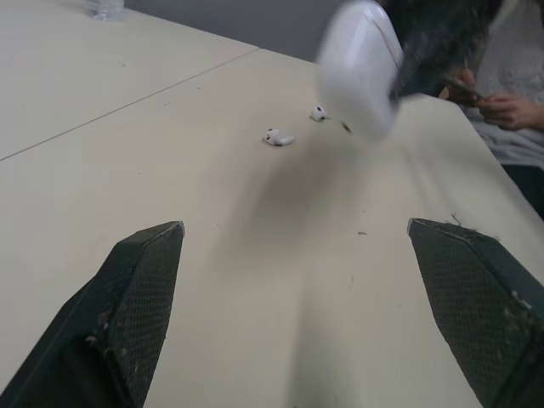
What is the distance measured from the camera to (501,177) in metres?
0.383

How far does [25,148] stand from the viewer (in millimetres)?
240

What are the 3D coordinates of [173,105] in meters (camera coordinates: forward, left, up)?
(0.358, 0.107, 0.106)

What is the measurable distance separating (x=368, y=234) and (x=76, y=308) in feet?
0.666

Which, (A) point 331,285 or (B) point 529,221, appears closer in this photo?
(A) point 331,285

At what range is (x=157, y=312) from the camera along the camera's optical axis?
3.03 inches

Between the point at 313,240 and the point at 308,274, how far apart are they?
31 millimetres

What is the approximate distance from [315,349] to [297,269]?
4.9 centimetres

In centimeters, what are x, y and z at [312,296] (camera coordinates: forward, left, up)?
(18.0, -2.2, -5.0)

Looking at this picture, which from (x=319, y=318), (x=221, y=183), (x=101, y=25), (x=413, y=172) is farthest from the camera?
(x=101, y=25)

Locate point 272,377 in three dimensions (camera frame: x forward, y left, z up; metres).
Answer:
(0.139, 0.000, -0.074)

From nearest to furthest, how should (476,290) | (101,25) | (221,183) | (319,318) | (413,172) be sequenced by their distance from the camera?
(476,290) < (319,318) < (221,183) < (413,172) < (101,25)

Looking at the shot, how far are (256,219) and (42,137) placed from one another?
0.183 meters

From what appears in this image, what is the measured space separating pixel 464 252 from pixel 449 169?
0.336 m

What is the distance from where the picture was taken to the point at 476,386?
0.068 meters

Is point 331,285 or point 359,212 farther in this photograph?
point 359,212

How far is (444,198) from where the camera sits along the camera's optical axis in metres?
0.310

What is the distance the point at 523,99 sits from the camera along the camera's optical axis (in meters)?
0.898

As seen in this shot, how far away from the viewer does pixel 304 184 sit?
0.905 ft

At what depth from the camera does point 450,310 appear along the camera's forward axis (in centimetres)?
7.9

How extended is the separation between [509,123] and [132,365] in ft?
3.587

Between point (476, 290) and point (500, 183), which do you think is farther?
point (500, 183)

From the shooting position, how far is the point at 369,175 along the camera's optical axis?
1.026 ft
